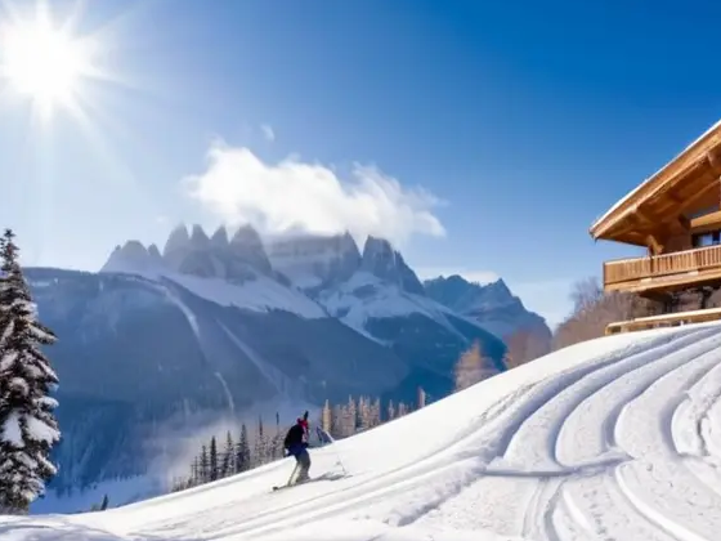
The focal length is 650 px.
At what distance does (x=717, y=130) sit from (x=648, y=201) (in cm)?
430

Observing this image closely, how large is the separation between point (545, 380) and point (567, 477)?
7090mm

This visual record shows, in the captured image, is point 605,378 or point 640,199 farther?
point 640,199

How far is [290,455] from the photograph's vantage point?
14.9 meters

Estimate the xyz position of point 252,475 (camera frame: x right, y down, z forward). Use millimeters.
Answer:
(-2568, 4950, 15827)

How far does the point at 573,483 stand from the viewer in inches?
374

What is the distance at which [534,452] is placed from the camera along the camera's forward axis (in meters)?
11.6

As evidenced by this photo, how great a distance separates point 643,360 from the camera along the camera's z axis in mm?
17575

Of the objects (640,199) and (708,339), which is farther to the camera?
(640,199)

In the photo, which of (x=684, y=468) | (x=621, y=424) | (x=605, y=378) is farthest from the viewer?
(x=605, y=378)

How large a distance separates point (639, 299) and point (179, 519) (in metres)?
27.9

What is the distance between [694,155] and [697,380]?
15.9m

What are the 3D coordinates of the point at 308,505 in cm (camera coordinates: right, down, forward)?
(-82, 374, 1040)

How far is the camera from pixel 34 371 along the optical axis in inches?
825

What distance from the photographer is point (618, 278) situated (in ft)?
98.1

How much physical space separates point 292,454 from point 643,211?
22.1m

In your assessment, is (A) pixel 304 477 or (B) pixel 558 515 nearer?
(B) pixel 558 515

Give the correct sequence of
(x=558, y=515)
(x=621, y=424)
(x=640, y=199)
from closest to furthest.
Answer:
(x=558, y=515) < (x=621, y=424) < (x=640, y=199)

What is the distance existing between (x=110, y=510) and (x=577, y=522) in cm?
1158

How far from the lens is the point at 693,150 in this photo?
88.0 feet

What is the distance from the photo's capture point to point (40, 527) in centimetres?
640

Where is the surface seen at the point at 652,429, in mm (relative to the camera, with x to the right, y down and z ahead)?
(5457, 2973, 11808)

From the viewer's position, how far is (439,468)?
11.3m
